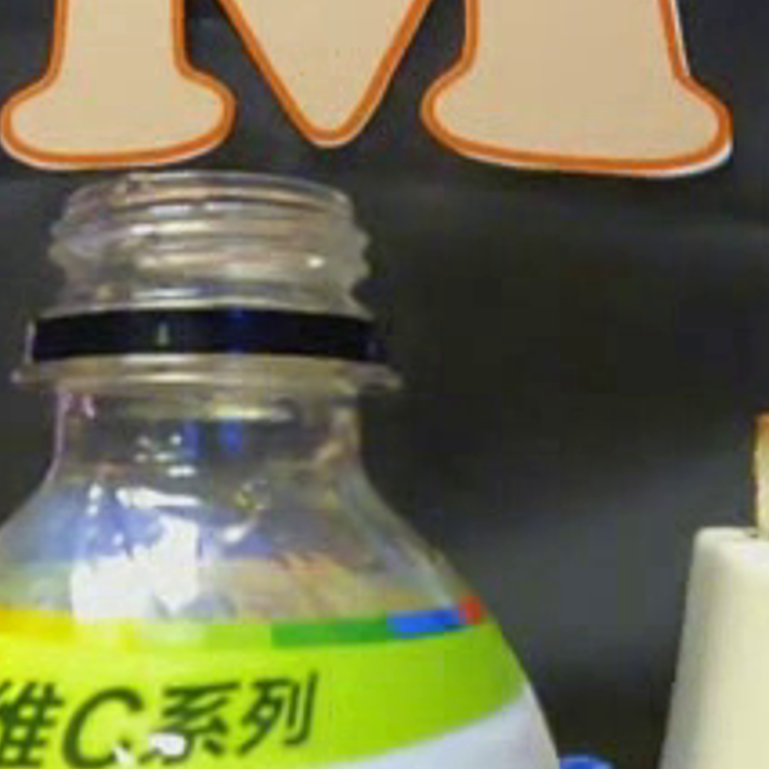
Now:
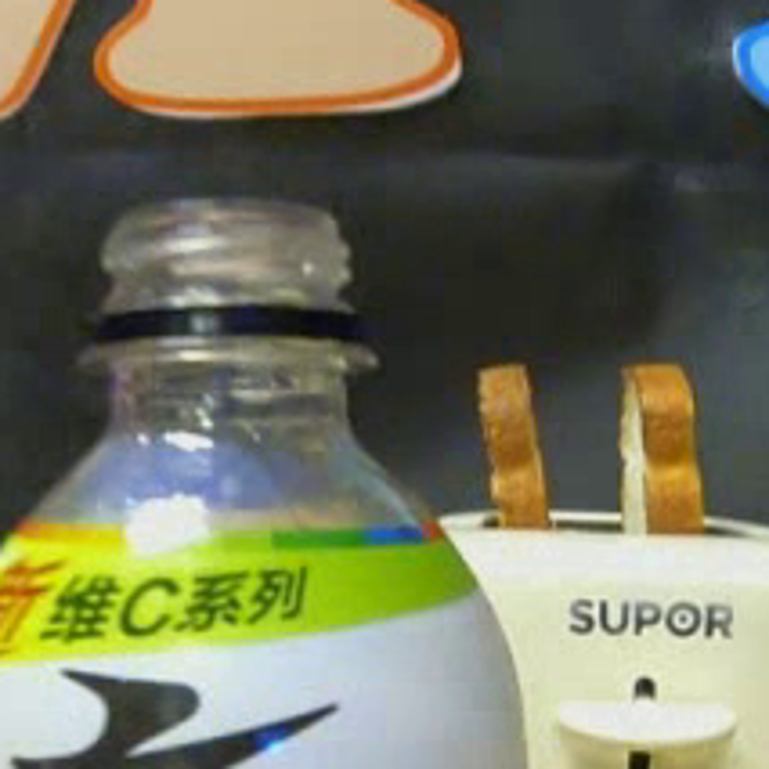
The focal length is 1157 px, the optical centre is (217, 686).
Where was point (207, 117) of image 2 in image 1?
[516, 166]
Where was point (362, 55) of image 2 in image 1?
[651, 127]
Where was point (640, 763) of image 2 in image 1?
out of view
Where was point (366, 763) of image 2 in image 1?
moved
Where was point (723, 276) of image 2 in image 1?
out of view
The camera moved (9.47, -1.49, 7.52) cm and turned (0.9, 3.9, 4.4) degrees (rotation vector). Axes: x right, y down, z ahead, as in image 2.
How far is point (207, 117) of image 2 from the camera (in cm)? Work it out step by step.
In image 1: (516, 166)
Lens distortion: too large to triangulate
Depth by eye ≈ 44.3 cm
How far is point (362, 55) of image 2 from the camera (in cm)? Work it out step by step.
In image 1: (651, 127)
Lens distortion: too large to triangulate
Depth by eye ≈ 42.3 cm
